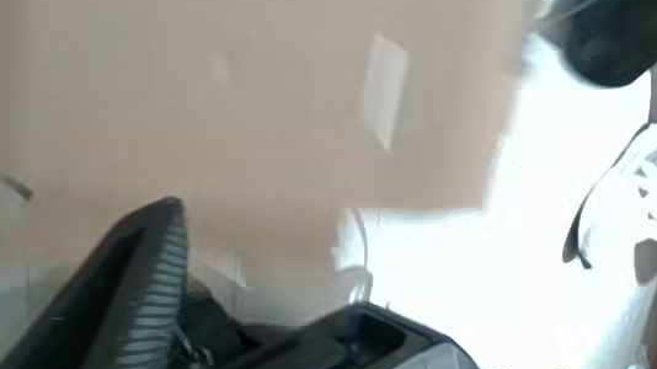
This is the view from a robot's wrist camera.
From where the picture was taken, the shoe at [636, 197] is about 51.4in away.
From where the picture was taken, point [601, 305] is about 57.8in away.
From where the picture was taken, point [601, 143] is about 49.9in away.
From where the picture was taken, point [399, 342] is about 23.3in away.
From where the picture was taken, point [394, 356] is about 22.1in away.
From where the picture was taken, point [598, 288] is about 56.9in away.
